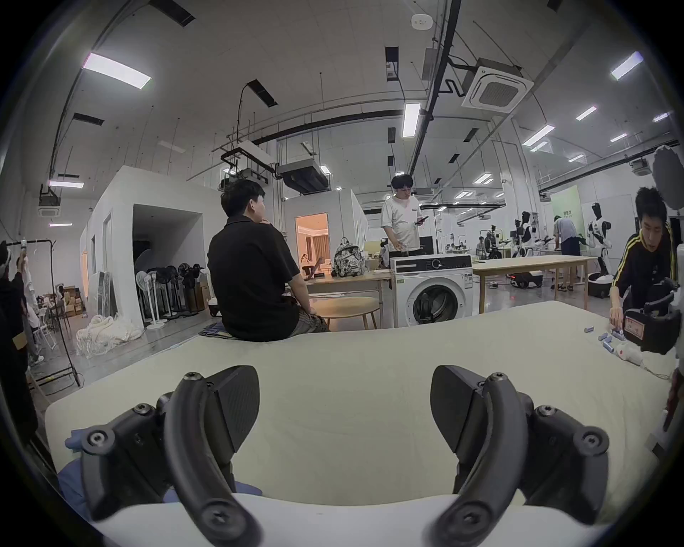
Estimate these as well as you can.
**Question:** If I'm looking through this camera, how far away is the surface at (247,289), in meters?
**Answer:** 0.813

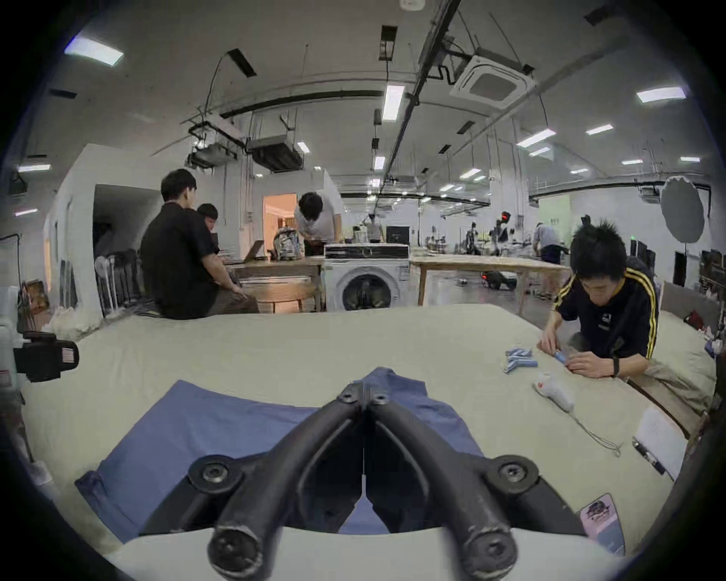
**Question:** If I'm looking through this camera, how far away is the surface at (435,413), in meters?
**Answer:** 0.346

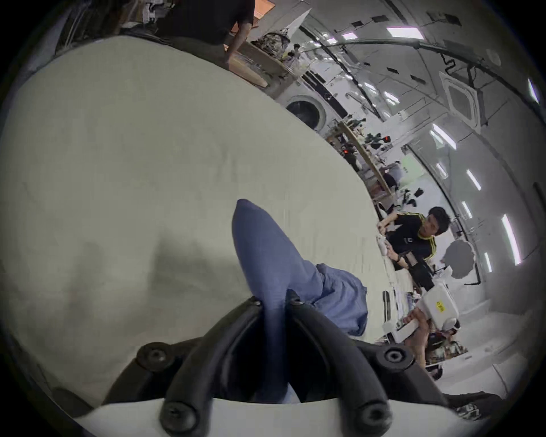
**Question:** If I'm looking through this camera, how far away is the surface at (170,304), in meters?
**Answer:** 0.140

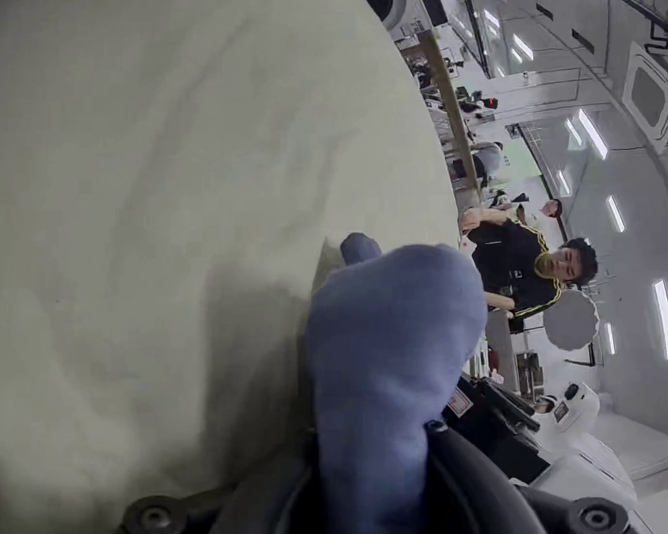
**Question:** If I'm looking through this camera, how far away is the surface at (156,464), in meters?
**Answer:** 0.049

